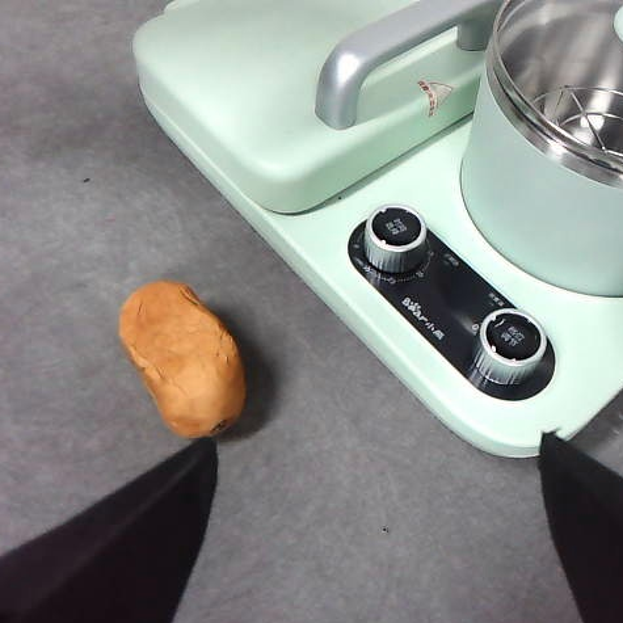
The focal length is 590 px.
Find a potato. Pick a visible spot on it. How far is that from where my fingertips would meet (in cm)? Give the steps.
Where the fingertips would meet: at (382, 454), depth ≈ 12.3 cm
Potato: at (185, 353), depth ≈ 30.4 cm
Forward = object depth - fingertip depth = 30.4 - 12.3 = 18.1 cm
Right of the fingertips ≈ -10.0 cm
Down from the fingertips ≈ -0.9 cm
Total distance = √(forward² + right² + down²) = √(18.1² + (-10.0)² + (-0.9)²) = 20.7 cm
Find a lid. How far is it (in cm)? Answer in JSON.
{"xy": [228, 68], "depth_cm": 35.2}
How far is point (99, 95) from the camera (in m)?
0.464
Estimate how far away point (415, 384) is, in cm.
30.3
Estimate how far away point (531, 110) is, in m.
0.267
